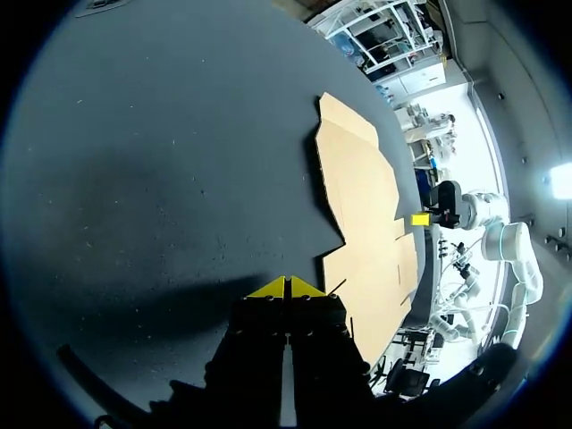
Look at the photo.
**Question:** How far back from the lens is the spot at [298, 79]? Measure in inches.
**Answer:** Roughly 7.2 inches from the viewpoint.

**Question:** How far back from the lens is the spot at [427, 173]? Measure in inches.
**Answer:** Roughly 129.3 inches from the viewpoint.

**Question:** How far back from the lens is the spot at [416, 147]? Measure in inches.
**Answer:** Roughly 131.8 inches from the viewpoint.

